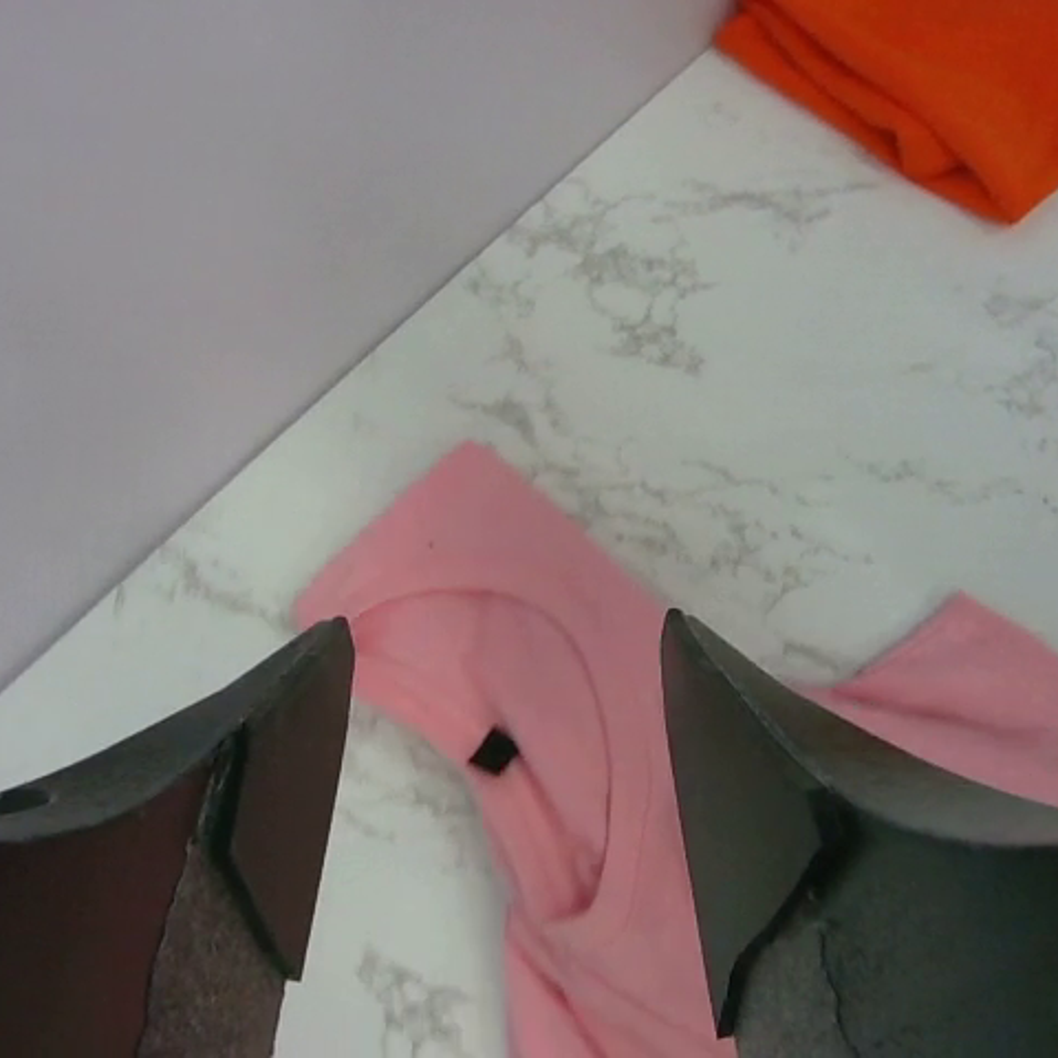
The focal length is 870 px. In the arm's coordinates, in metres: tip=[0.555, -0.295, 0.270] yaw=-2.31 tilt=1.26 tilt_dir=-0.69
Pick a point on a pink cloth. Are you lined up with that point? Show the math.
Pink cloth: pixel (492, 618)
Where the gripper would land if lowered vertically: (600, 769)
Error right in the image: about -0.045 m
Error up in the image: about 0.067 m
Image right, in the arm's axes = (cos(yaw), sin(yaw)) = (cos(-2.31), sin(-2.31)) = (-0.674, -0.739)
Image up, in the arm's axes = (-sin(yaw), cos(yaw)) = (0.739, -0.674)
Move = error right * image right + error up * image up = -0.045 * (-0.674, -0.739) + 0.067 * (0.739, -0.674) = (0.080, -0.012) m
Goal = tip + move = (0.555, -0.295) + (0.080, -0.012) = (0.635, -0.307) m
Distance to move = sqrt(0.080^2 + (-0.012)^2) = 0.081 m
Lined up (within 0.02 m)? 0.081 >= 0.02, so no
